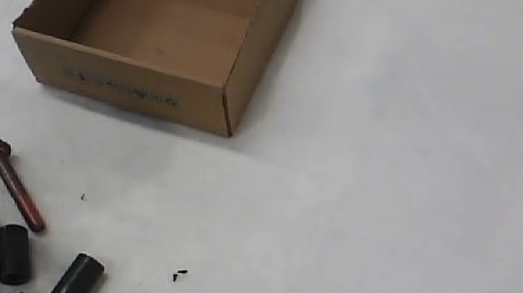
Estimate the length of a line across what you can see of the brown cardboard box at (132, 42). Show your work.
True size ≈ 17.0 cm
Edge pixels: (18, 42), (276, 42)
Apparent size = 276 - 18 = 258 px
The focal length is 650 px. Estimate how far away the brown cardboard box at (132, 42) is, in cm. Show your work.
Depth = focal length · true size / apparent size = 650 · 17.0 / 258 = 42.8 cm
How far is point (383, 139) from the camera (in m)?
0.417
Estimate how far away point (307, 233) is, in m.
0.392
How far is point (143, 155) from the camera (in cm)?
42.5
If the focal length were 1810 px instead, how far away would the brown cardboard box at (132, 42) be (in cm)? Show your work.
Depth = focal length · true size / apparent size = 1810 · 17.0 / 258 = 119.3 cm
